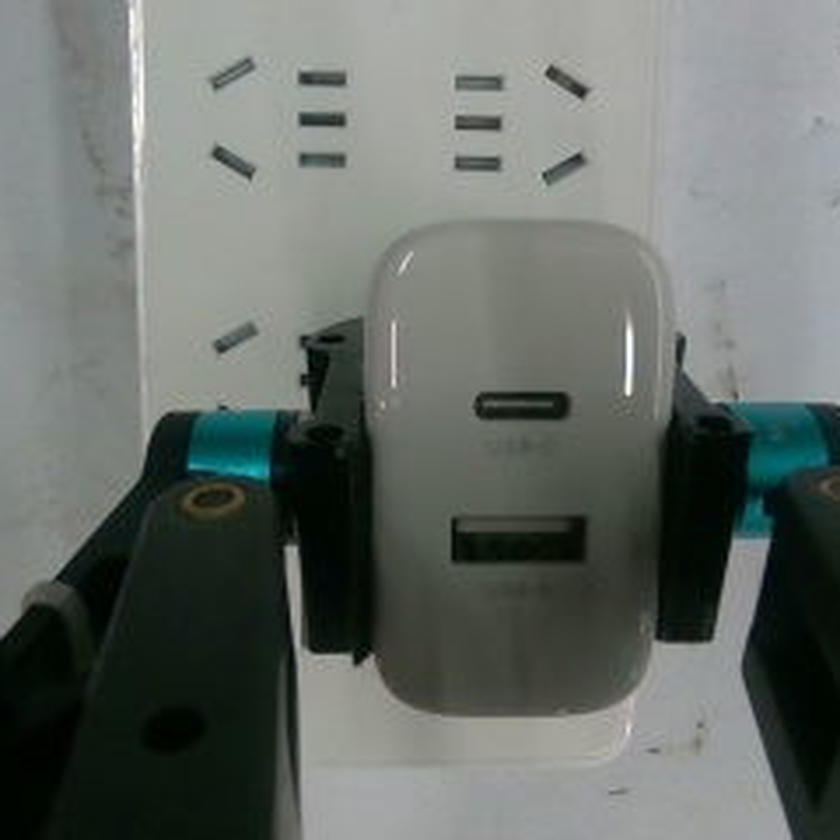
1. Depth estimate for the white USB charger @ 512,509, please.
~67 mm
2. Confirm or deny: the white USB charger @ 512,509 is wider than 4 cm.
Nope
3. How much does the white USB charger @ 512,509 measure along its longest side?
~45 mm
